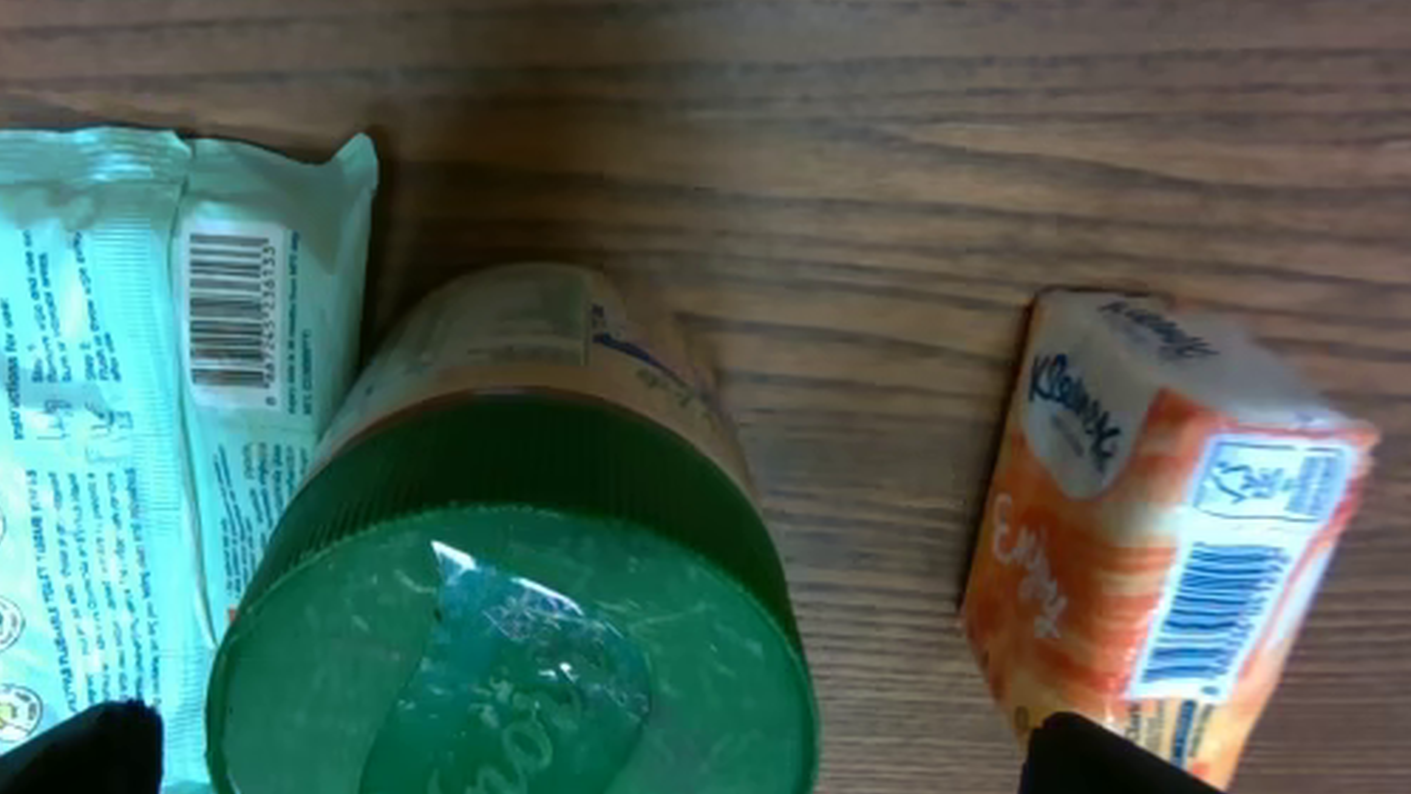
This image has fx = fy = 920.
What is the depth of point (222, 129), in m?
0.15
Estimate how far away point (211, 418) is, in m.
0.15
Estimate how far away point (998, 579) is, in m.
0.17
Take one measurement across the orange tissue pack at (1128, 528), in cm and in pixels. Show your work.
True span ≈ 5.2 cm
Edge pixels: (991, 494), (1318, 575)
Span in the image = √((1318 - 991)² + (575 - 494)²) = 337 px
